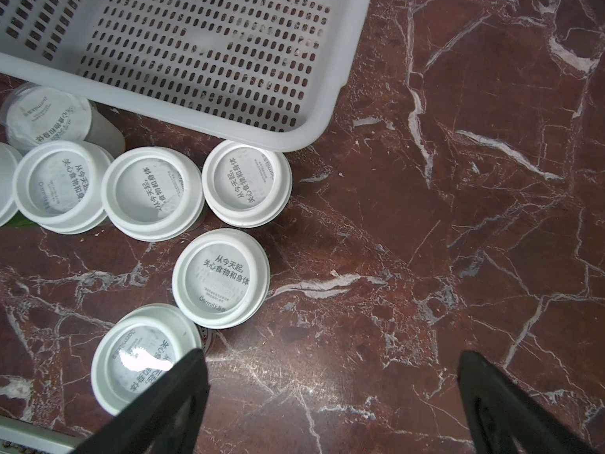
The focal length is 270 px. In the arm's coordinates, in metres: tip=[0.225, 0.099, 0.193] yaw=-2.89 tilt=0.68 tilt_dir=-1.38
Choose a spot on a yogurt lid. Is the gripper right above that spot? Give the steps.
Yogurt lid: at (144, 358)
Going straight down, the gripper lands at: (324, 307)
Offset right in the image: about -0.137 m
Offset up in the image: about -0.029 m
Image right, in the arm's axes = (cos(yaw), sin(yaw)) = (cos(-2.89), sin(-2.89)) = (-0.969, -0.249)
Image up, in the arm's axes = (-sin(yaw), cos(yaw)) = (0.249, -0.969)
Move = offset right * image right + offset up * image up = -0.137 * (-0.969, -0.249) + (-0.029) * (0.249, -0.969) = (0.126, 0.062) m
New position = tip + move = (0.225, 0.099) + (0.126, 0.062) = (0.351, 0.161) m
Length of the move = sqrt(0.126^2 + 0.062^2) = 0.140 m
Lined up (within 0.02 m)? 0.140 >= 0.02, so no
